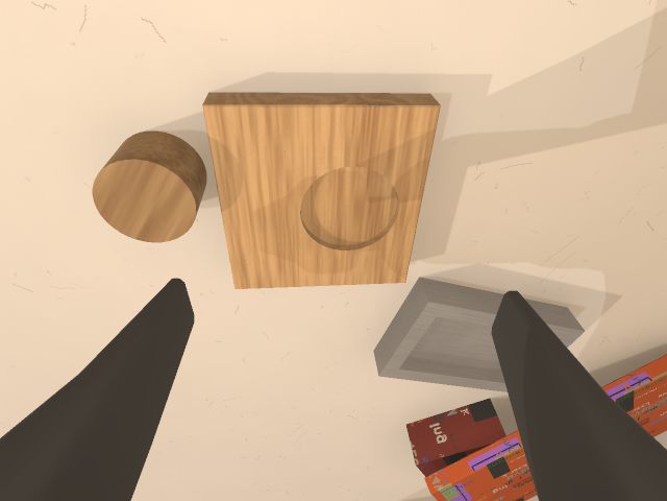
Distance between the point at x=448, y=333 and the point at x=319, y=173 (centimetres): 11 centimetres
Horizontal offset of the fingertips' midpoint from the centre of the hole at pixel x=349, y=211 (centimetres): 1 centimetre
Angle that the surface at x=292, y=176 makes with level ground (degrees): 0 degrees
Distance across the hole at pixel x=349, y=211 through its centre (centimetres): 4 centimetres
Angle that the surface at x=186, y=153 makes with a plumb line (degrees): 0 degrees
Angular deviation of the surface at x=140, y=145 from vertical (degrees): 0 degrees
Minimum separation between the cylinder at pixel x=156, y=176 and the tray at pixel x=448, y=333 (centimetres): 10 centimetres
